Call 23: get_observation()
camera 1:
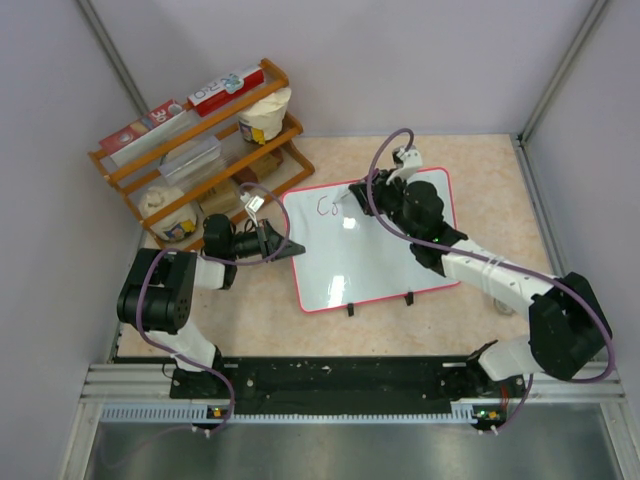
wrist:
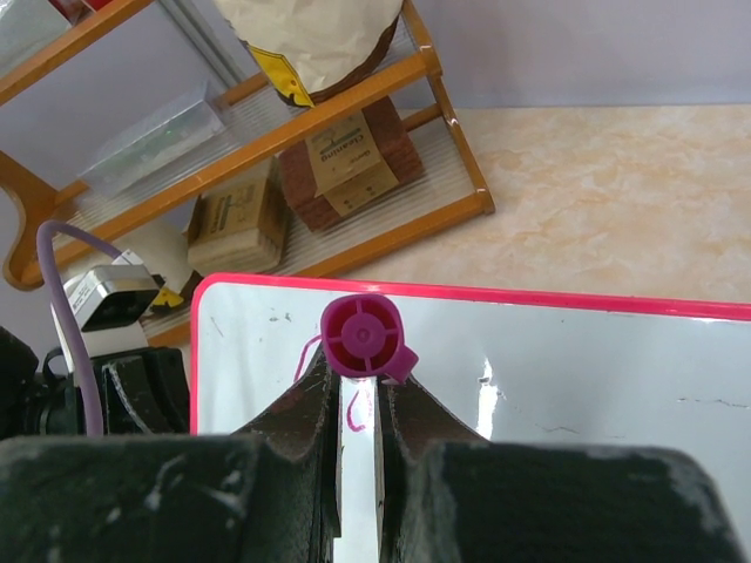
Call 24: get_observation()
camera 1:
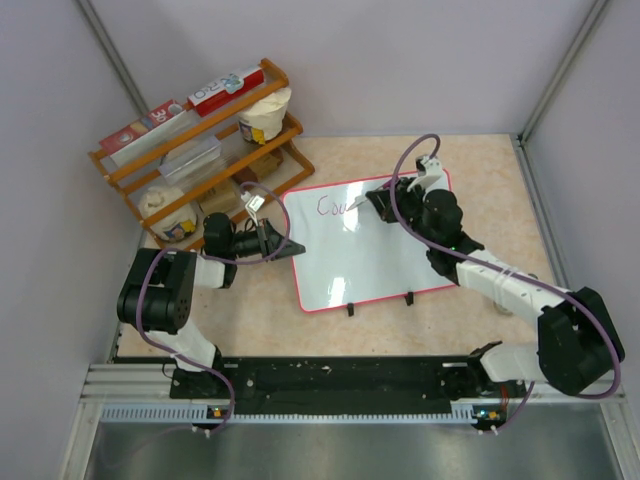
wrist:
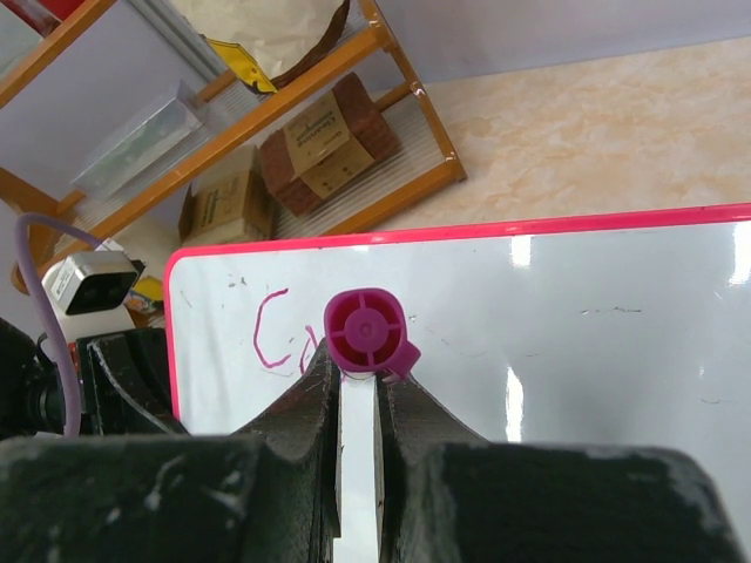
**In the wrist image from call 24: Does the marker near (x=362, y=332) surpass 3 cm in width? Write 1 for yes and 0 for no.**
0

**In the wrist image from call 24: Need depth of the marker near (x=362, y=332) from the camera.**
about 10.4 cm

